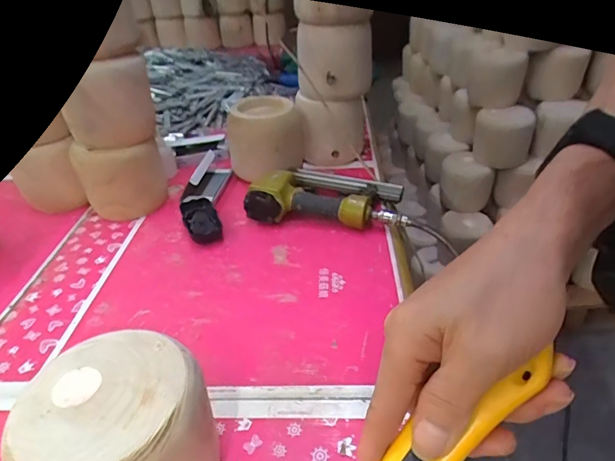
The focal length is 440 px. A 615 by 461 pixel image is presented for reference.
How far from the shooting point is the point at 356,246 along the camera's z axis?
0.664 metres

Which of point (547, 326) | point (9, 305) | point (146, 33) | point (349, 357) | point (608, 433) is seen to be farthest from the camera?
point (146, 33)

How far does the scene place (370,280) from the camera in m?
0.598

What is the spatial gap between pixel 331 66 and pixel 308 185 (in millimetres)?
202

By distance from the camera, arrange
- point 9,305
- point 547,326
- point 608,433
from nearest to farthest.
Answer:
point 547,326
point 9,305
point 608,433

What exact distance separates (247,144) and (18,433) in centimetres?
57.1

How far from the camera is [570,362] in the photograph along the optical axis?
200 mm

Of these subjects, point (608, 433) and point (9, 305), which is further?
point (608, 433)

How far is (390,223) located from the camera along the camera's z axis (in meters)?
0.673

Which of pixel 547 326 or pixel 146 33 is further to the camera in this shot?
pixel 146 33

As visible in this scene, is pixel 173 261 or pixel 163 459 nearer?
pixel 163 459

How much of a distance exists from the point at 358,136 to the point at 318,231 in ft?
0.911

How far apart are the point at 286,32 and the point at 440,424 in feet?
5.381

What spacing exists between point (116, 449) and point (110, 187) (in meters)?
0.531

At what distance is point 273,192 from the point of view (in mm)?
691

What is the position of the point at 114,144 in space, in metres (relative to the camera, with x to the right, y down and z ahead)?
(-0.304, -0.135, 0.690)

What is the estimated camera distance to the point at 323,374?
0.477 meters

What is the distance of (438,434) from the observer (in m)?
0.194

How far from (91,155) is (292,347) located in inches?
17.51

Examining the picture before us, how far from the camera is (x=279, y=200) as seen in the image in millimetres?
689

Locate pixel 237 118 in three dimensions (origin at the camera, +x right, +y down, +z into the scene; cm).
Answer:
(-12.1, -19.5, 76.4)

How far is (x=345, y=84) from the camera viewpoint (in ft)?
2.508

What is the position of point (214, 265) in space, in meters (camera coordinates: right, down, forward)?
(-0.136, 0.051, 0.640)
